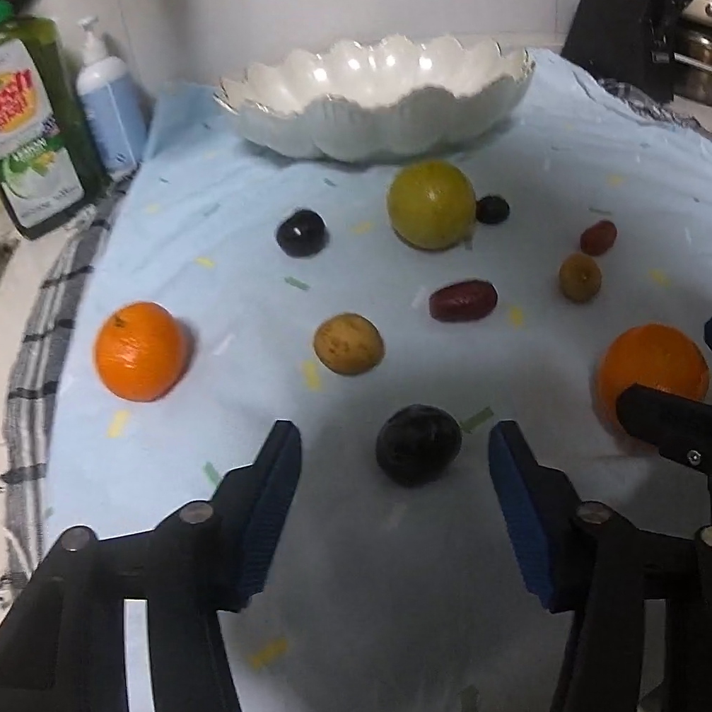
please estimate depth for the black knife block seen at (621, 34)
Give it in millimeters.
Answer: Around 414 millimeters
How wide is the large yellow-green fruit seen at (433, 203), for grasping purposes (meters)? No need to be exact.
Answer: Around 0.05 meters
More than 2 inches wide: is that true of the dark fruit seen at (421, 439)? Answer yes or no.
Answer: No
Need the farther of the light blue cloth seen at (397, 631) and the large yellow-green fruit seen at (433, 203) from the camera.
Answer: The large yellow-green fruit
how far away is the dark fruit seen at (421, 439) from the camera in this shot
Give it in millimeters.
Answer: Around 135 millimeters
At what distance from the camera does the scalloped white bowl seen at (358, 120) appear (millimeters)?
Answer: Around 257 millimeters
